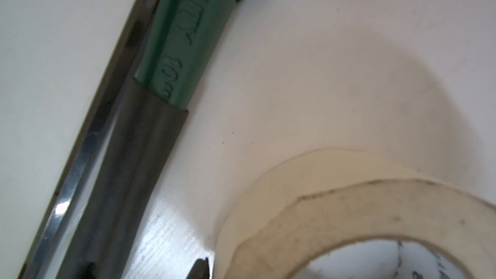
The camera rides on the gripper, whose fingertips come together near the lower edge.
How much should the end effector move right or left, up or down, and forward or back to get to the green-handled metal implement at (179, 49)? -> Travel 2.1 centimetres to the left, 8.6 centimetres up and 2.0 centimetres forward.
